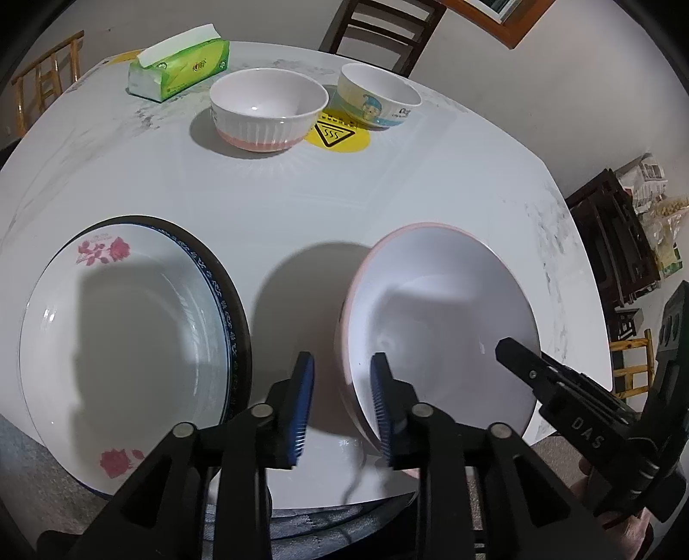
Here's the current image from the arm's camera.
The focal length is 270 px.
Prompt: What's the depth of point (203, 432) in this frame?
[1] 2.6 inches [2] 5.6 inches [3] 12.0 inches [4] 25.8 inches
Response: [1] 2.6 inches

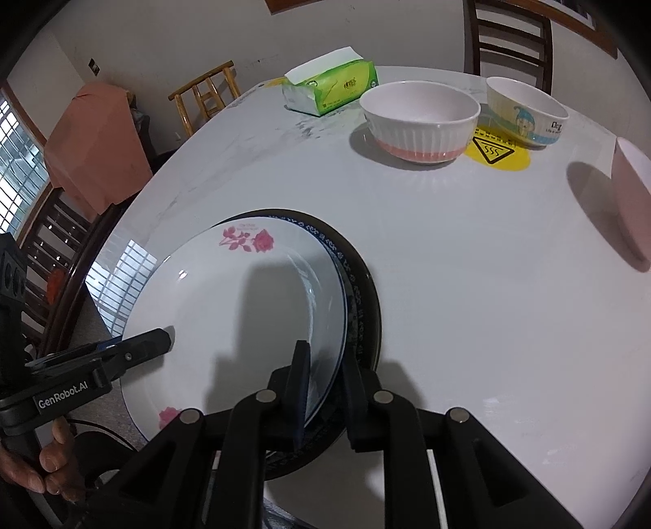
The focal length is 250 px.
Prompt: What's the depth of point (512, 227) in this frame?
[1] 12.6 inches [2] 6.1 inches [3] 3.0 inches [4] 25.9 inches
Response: [2] 6.1 inches

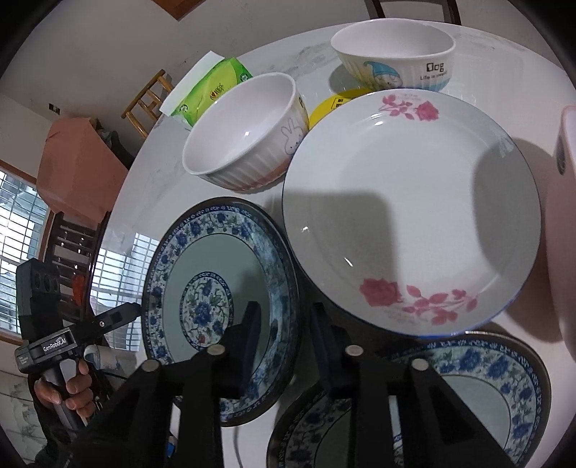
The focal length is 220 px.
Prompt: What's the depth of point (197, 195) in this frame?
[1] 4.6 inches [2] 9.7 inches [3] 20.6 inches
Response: [2] 9.7 inches

